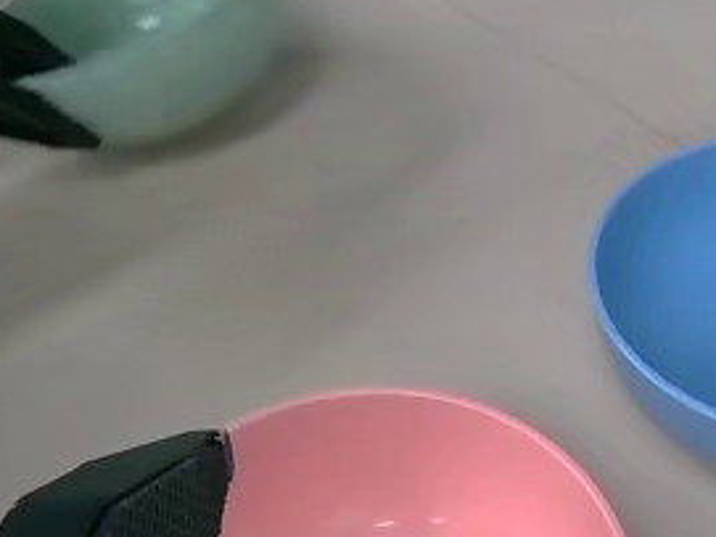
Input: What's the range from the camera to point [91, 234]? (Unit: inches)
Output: The depth is 16.8 in.
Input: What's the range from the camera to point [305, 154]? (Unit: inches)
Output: The depth is 17.6 in.
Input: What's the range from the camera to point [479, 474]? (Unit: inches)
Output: The depth is 11.0 in.
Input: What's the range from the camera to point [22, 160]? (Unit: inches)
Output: The depth is 18.4 in.
